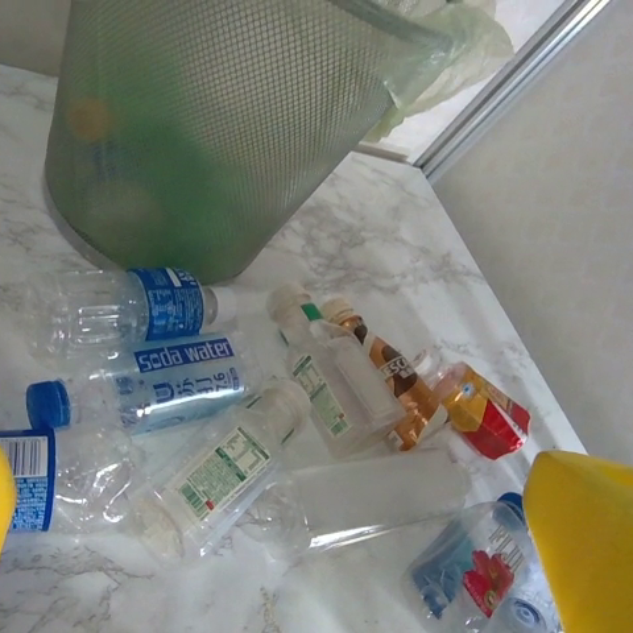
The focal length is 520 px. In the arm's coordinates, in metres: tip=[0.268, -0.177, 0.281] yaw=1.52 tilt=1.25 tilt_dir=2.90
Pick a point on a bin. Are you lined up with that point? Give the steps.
Bin: pixel (199, 132)
Spot straight below the gripper: below the picture
Offset right in the picture ≈ 0.002 m
Offset up in the picture ≈ 0.248 m
Picture right, in the arm's axes = (cos(yaw), sin(yaw)) = (cos(1.52), sin(1.52)) = (0.051, 0.999)
Picture up, in the arm's axes = (-sin(yaw), cos(yaw)) = (-0.999, 0.051)
Move = offset right * picture right + offset up * picture up = 0.002 * (0.051, 0.999) + 0.248 * (-0.999, 0.051) = (-0.248, 0.015) m
Target = tip + move = (0.268, -0.177) + (-0.248, 0.015) = (0.020, -0.162) m
Distance to move = sqrt((-0.248)^2 + 0.015^2) = 0.248 m
Lined up (within 0.02 m)? 0.248 >= 0.02, so no
